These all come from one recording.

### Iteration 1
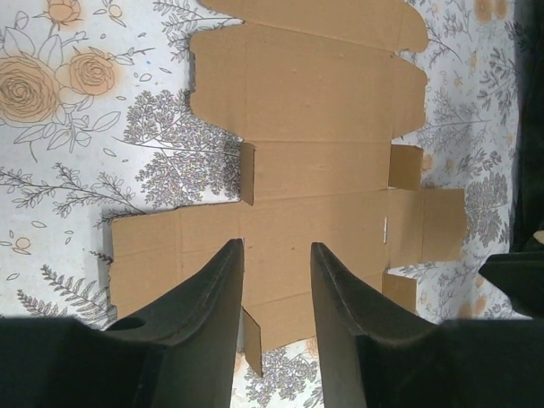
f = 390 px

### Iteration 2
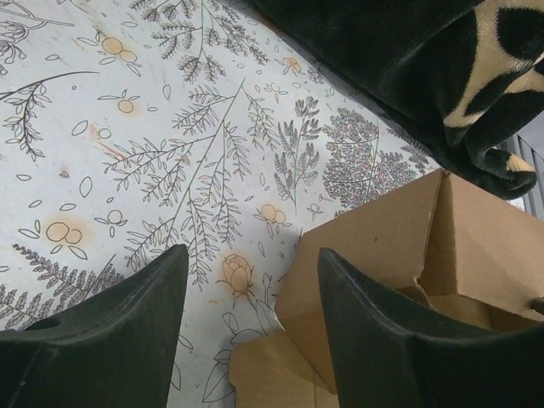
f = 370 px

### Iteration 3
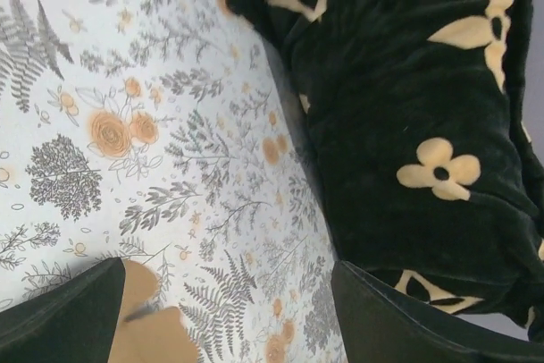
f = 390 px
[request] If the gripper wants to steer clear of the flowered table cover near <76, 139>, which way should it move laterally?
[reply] Right
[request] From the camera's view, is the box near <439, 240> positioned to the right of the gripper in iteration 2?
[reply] Yep
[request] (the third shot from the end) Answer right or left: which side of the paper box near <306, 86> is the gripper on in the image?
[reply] Left
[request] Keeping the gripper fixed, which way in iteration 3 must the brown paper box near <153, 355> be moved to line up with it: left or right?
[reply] Right
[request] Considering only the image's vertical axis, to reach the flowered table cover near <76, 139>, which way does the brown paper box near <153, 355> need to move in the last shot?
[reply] Up
